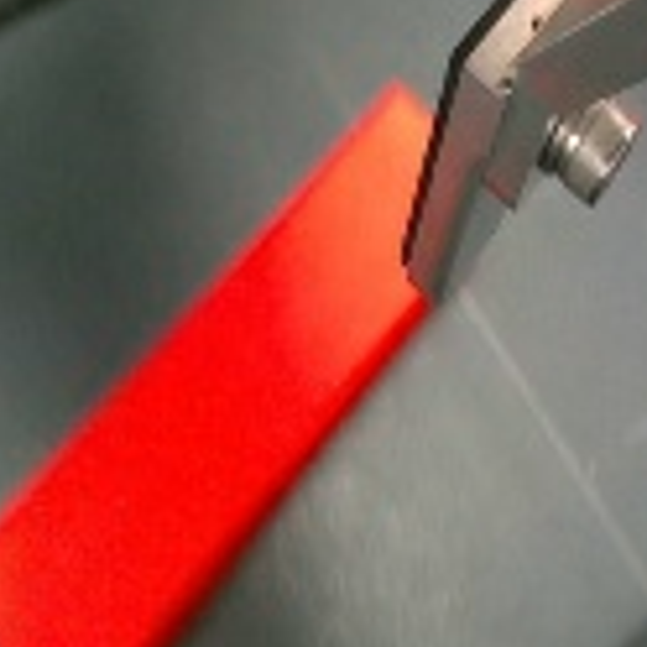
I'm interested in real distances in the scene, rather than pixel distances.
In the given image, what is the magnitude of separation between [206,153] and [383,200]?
58mm

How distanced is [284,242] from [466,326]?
0.193 feet

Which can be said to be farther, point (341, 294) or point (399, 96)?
point (399, 96)

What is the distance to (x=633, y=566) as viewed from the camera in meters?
0.221

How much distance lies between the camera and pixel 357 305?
207mm

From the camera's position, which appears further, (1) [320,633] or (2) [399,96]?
(2) [399,96]

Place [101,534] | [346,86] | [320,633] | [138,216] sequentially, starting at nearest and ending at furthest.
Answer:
[101,534] → [320,633] → [138,216] → [346,86]

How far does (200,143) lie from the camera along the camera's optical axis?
0.244 meters

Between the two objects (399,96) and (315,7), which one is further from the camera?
(315,7)

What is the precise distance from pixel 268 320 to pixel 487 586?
73mm

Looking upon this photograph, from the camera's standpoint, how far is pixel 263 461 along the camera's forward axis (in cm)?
18.9

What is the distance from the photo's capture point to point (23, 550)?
17.3cm

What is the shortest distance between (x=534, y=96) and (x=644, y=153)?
179 mm

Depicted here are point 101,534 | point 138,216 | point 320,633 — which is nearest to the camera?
point 101,534

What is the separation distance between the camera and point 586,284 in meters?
0.249

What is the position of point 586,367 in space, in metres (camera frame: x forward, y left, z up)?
(0.239, -0.072, -0.008)

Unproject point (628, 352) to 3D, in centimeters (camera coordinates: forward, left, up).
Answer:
(24.3, -8.4, -0.5)

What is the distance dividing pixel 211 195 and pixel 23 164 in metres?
0.057

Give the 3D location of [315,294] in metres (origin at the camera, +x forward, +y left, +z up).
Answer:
(0.206, 0.002, 0.006)

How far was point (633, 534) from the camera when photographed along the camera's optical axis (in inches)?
8.83

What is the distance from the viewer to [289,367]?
198 mm

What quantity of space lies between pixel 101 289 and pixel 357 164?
0.075 m

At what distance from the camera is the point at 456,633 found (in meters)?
0.208
